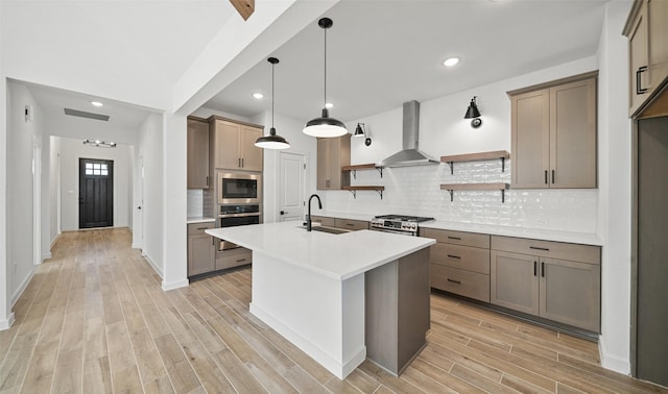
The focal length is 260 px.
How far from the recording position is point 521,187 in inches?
112

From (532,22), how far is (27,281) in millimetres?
6521

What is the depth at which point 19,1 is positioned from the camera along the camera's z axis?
2.36 m

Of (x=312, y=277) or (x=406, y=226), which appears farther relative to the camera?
(x=406, y=226)

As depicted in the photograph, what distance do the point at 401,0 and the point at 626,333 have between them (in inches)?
114

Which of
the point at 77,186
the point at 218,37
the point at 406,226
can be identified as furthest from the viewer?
the point at 77,186

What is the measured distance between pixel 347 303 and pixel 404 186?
282 centimetres

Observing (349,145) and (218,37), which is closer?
(218,37)

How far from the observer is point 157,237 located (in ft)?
13.9

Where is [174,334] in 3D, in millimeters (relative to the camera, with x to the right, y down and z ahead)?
(-1455, 1255, 2363)

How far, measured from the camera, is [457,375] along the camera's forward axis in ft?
6.02

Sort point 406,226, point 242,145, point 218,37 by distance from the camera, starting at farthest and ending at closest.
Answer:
1. point 242,145
2. point 406,226
3. point 218,37

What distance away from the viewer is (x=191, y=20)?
7.99 feet

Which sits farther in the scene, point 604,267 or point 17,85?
point 17,85

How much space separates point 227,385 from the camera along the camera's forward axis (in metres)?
1.74

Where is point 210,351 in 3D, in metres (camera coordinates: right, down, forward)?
(-1.01, 1.26, 2.11)

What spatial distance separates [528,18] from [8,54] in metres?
4.62

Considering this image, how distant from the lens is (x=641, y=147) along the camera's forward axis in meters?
1.76

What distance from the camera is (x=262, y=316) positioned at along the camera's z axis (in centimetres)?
261

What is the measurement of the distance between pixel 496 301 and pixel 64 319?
4.47 meters

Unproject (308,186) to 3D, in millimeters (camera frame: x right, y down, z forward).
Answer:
(-524, -225, 5301)

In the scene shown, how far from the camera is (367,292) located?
6.50ft

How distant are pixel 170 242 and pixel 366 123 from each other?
3.75m
